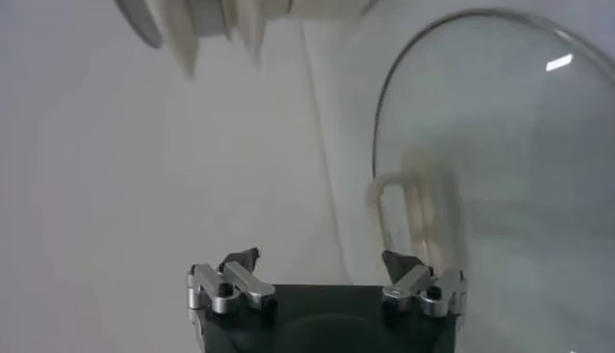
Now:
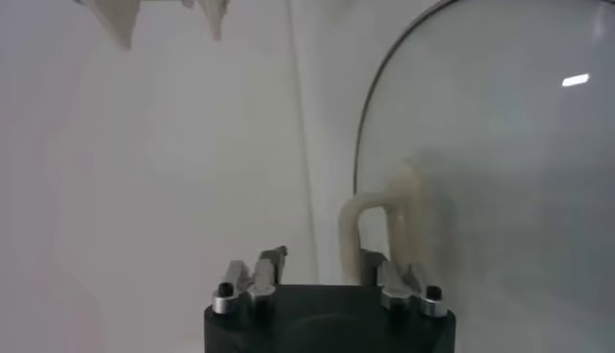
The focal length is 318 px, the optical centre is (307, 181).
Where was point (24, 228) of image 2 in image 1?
[83, 238]
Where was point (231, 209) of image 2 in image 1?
[260, 207]
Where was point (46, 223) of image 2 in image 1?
[101, 231]
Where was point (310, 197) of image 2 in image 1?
[331, 190]
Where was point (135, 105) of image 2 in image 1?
[169, 121]
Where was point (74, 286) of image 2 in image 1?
[128, 286]
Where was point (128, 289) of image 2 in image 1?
[175, 285]
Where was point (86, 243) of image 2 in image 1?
[136, 247]
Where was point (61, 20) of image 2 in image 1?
[101, 53]
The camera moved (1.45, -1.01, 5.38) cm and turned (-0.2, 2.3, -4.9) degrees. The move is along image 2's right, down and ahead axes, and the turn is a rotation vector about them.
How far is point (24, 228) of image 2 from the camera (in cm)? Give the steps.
Match in image 1: (83, 238)
Lens distortion: small
Corrected for the turn = (83, 238) rotated by (0.2, -2.3, 4.9) degrees = (59, 218)
Shift in x = 59 - 24 = 35 px
Pixels from centre = 59 - 307 = -248 px
Depth = (focal length × move right - pixels from centre × move ahead) / shift = (318 × 1.45 - (-248) × 5.38) / 35 = (461.1 - (-1334.24)) / 35 = 1795.34 / 35 = 51.3 cm
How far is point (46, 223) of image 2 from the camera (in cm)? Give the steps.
Match in image 1: (101, 231)
Lens distortion: small
Corrected for the turn = (101, 231) rotated by (0.2, -2.3, 4.9) degrees = (79, 212)
Shift in x = 79 - 46 = 33 px
Pixels from centre = 79 - 307 = -228 px
Depth = (focal length × move right - pixels from centre × move ahead) / shift = (318 × 1.45 - (-228) × 5.38) / 33 = (461.1 - (-1226.64)) / 33 = 1687.74 / 33 = 51.1 cm
